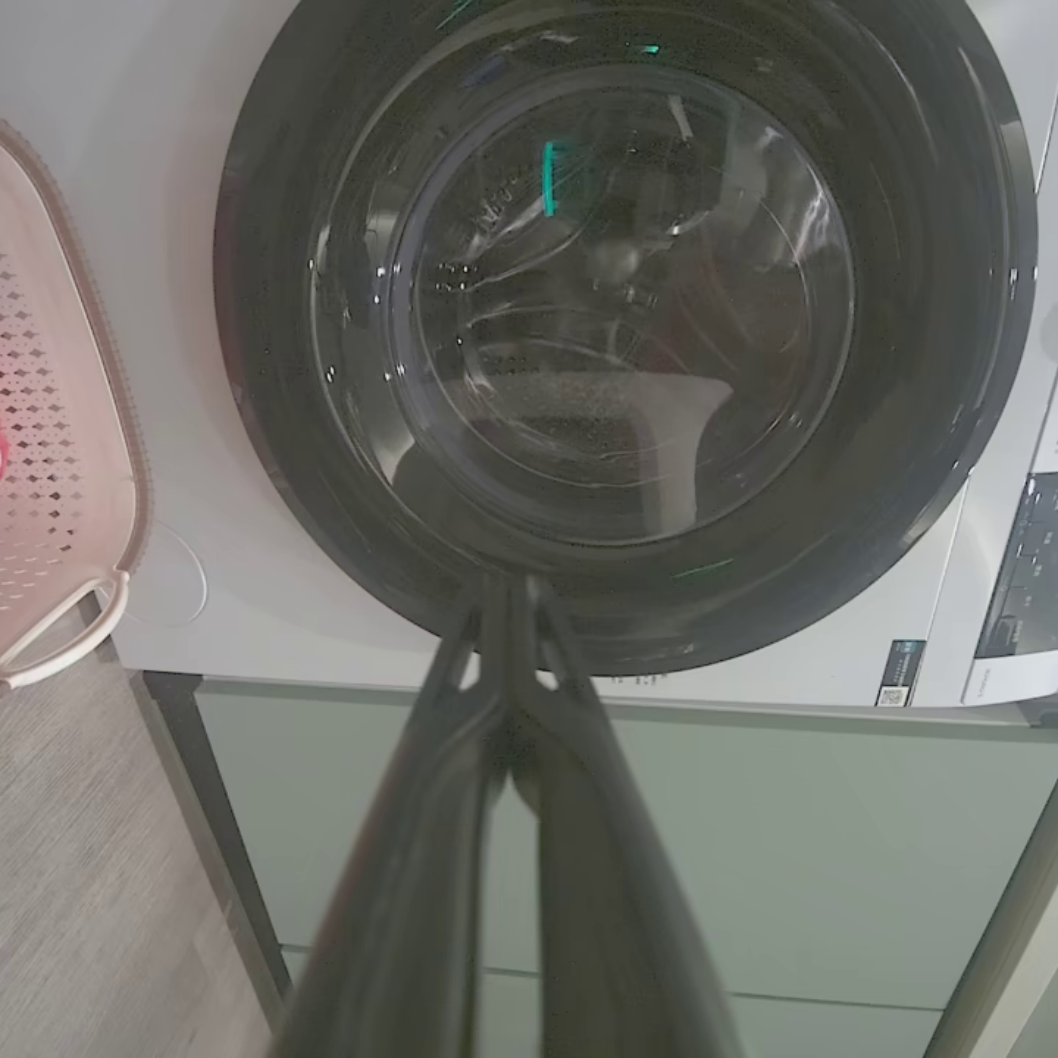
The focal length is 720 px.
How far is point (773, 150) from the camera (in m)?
0.430
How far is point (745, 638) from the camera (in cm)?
52.6
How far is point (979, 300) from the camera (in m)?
0.406
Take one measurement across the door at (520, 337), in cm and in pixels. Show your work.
Real size ≈ 49.3 cm
Edge pixels: (222, 337), (1024, 337)
Size in pixels = 1024 - 222 = 802 px
